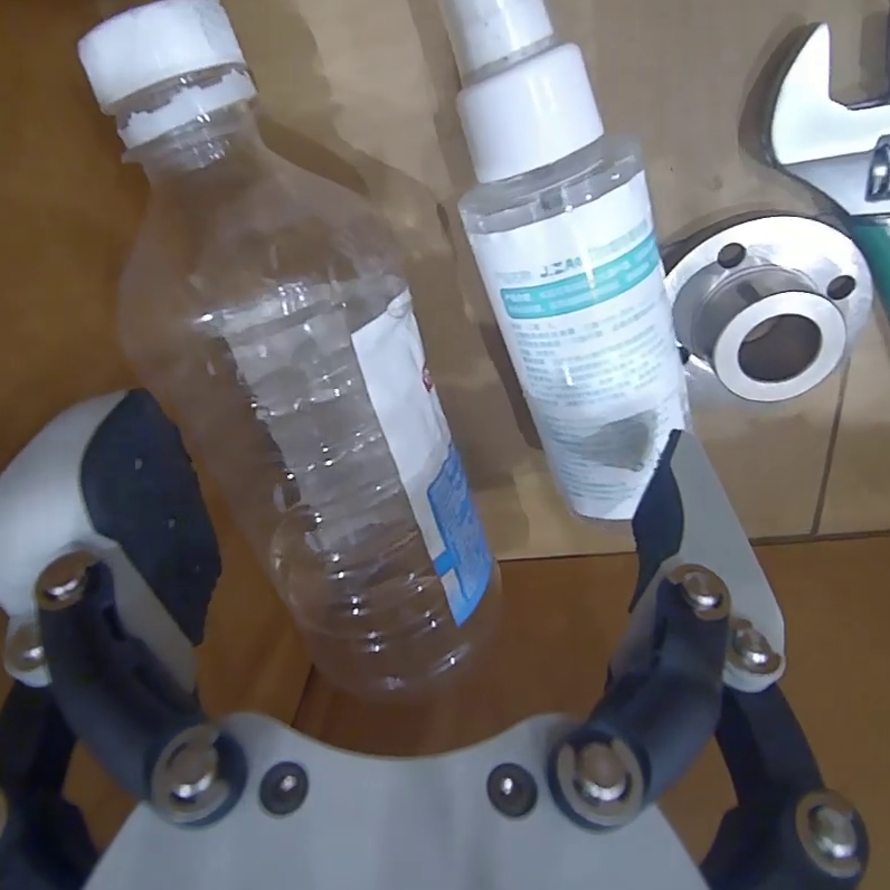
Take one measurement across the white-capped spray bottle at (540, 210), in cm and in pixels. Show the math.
Actual size ≈ 4.0 cm
Opposite edges: (464, 226), (646, 190)
Apparent size = √((646 − 464)² + (226 − 190)²) = 186 px
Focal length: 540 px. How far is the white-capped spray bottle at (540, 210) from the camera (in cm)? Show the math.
Depth = focal length × actual size / apparent size = 540 × 4.0 / 186 = 11.6 cm
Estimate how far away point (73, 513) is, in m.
0.08
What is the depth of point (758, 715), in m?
0.07
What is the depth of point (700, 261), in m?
0.14
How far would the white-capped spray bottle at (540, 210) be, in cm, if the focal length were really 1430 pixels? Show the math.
Depth = focal length × actual size / apparent size = 1430 × 4.0 / 186 = 30.8 cm
